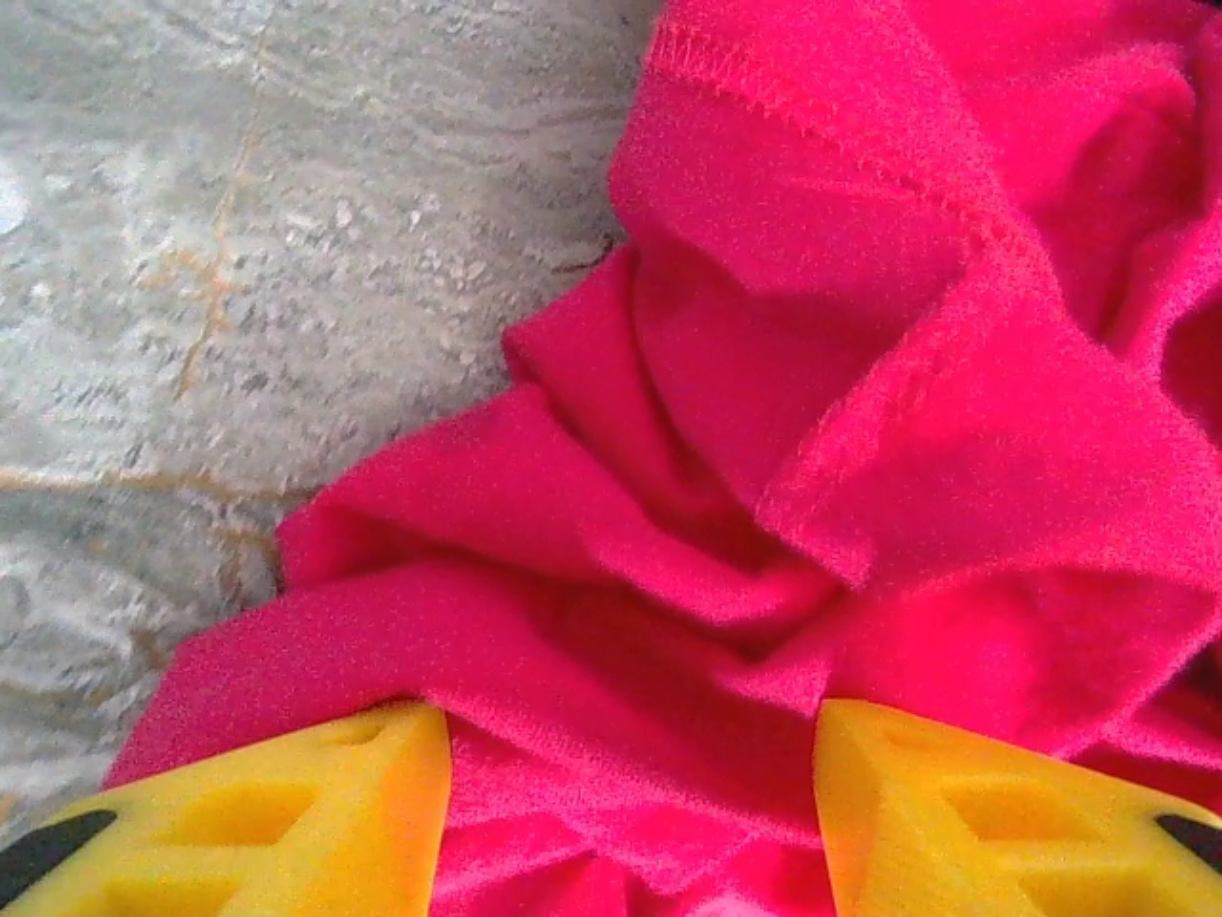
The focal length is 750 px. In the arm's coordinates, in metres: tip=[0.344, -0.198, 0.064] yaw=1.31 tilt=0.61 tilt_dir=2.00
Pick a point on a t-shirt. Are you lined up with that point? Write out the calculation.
T-shirt: pixel (821, 384)
Where the gripper would land if it went straight down: (630, 741)
Error right in the picture ~ 0.016 m
Error up in the picture ~ 0.044 m
Picture right, in the arm's axes = (cos(yaw), sin(yaw)) = (cos(1.31), sin(1.31)) = (0.258, 0.966)
Picture up, in the arm's axes = (-sin(yaw), cos(yaw)) = (-0.966, 0.258)
Move = error right * picture right + error up * picture up = 0.016 * (0.258, 0.966) + 0.044 * (-0.966, 0.258) = (-0.038, 0.027) m
Goal = tip + move = (0.344, -0.198) + (-0.038, 0.027) = (0.306, -0.171) m
Distance to move = sqrt((-0.038)**2 + 0.027**2) = 0.047 m
Lined up (within 0.02 m)? 0.047 >= 0.02, so no
